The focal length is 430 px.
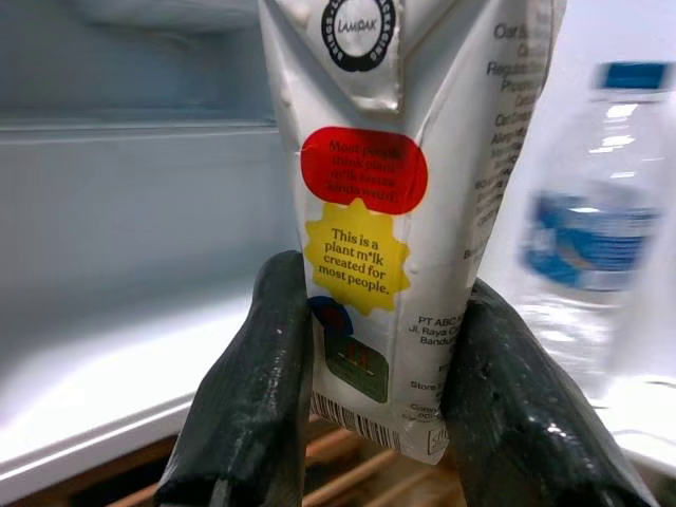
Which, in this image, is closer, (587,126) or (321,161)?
(321,161)

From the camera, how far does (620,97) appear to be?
0.215 metres

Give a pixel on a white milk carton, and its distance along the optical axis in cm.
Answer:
[408,200], 6.0 cm

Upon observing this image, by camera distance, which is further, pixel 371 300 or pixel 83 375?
pixel 83 375

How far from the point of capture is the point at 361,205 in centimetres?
6.3

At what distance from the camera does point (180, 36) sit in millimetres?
486

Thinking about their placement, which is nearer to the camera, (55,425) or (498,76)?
(498,76)

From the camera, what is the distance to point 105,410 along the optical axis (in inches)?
12.48

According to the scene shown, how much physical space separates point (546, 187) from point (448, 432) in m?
0.204

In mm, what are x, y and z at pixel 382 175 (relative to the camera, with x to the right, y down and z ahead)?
(7, -10, 61)

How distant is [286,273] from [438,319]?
30 mm

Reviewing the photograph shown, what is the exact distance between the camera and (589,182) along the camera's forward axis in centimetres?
22.7

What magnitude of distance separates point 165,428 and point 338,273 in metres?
0.321

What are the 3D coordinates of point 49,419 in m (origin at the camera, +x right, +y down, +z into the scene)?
(-0.204, 0.122, 0.302)

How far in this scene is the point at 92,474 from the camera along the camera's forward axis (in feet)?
0.986

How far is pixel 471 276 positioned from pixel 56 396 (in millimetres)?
351

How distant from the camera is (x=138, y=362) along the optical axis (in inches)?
13.62

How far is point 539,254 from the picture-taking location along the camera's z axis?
0.832 ft
